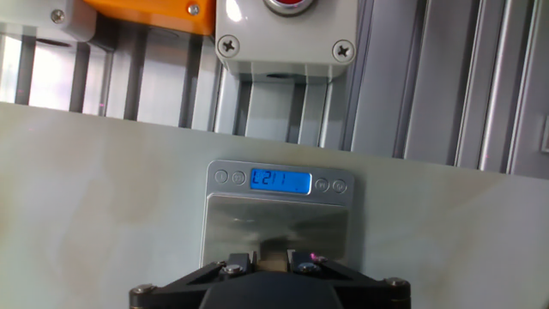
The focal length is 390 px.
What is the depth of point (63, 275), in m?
0.285
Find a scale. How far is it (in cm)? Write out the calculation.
Pixel: (279, 205)
Edges: (205, 212), (348, 223)
Size in the image = sqrt((348 - 205)**2 + (223 - 212)**2) = 143 px
Actual size ~ 10.1 cm
Depth = focal length * actual size / size in the image = 390 * 10.1 / 143 = 27.5 cm
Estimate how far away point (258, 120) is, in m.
0.282
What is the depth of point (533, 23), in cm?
28.0
